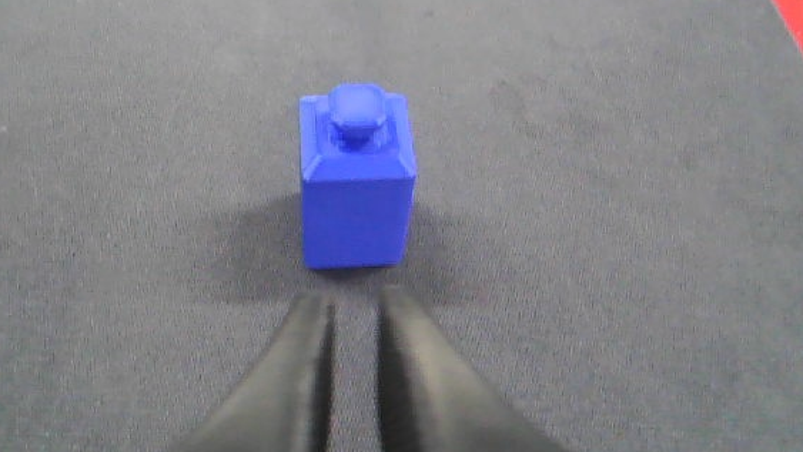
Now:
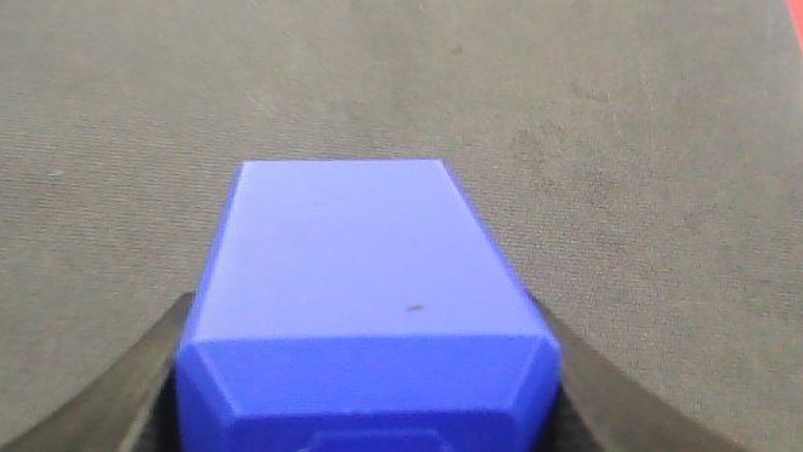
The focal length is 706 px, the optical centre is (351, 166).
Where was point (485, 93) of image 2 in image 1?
[460, 50]
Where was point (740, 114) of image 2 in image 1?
[723, 63]
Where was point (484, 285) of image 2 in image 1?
moved
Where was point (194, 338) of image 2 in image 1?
moved
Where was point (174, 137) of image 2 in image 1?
[132, 94]
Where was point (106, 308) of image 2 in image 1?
[50, 257]
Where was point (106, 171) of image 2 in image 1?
[56, 126]
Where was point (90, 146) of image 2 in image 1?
[40, 104]
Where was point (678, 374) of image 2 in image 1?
[689, 303]
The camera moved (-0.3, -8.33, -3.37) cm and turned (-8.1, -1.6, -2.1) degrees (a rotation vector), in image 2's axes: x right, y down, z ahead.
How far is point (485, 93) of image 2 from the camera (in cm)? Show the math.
In image 1: (460, 50)
Lens distortion: small
Without the rotation = (460, 50) rotated by (8.1, 1.6, 2.1) degrees = (491, -52)
Parallax in y = -52 − 93 = -145 px
Pixels from centre = -52 − 166 = -218 px
Depth = (focal length × move down − pixels from centre × move ahead) / parallax = (706 × (-8.33) − (-218) × (-3.37)) / (-145) = (-5880.98 − 734.66) / (-145) = -6615.64 / (-145) = 45.6 cm
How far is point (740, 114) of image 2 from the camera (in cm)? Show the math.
In image 1: (723, 63)
Lens distortion: small
Without the rotation = (723, 63) rotated by (8.1, 1.6, 2.1) degrees = (766, -29)
Parallax in y = -29 − 114 = -143 px
Pixels from centre = -29 − 166 = -195 px
Depth = (focal length × move down − pixels from centre × move ahead) / parallax = (706 × (-8.33) − (-195) × (-3.37)) / (-143) = (-5880.98 − 657.15) / (-143) = -6538.13 / (-143) = 45.7 cm
